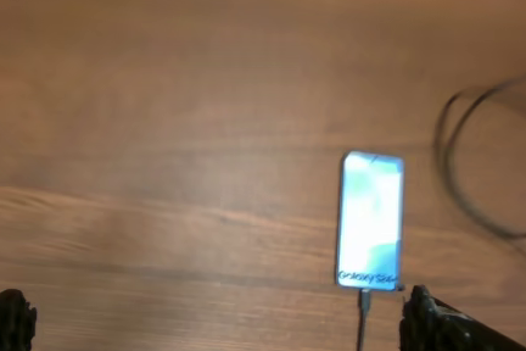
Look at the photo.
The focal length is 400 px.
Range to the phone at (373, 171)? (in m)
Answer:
0.488
